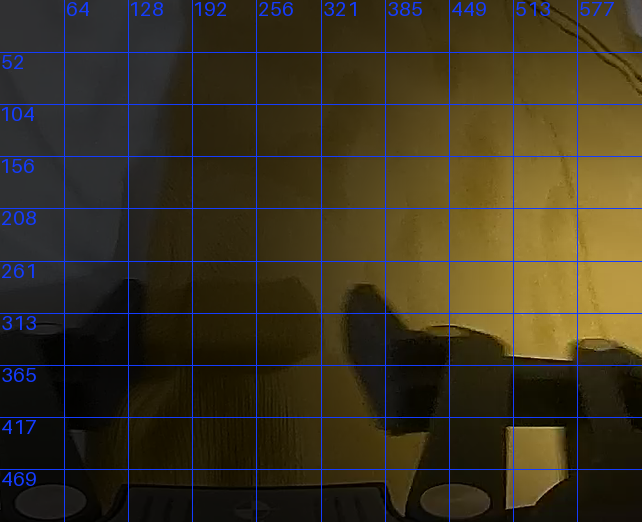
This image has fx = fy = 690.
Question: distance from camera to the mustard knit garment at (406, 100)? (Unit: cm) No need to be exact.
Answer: 24 cm

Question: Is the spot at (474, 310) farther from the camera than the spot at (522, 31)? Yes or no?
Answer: no

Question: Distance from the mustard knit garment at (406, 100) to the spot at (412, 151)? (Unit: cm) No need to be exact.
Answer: 2 cm

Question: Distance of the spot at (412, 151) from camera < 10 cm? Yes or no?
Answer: no

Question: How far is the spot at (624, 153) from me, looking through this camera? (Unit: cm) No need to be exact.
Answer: 36 cm

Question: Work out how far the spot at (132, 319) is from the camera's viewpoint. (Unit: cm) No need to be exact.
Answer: 12 cm

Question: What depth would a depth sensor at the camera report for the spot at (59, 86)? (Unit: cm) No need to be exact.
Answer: 15 cm

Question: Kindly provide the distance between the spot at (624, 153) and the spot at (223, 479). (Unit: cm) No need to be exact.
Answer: 31 cm

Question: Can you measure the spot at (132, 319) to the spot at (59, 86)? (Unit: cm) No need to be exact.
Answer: 7 cm

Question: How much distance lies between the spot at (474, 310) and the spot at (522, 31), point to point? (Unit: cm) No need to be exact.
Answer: 19 cm

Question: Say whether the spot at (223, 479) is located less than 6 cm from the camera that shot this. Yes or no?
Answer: no

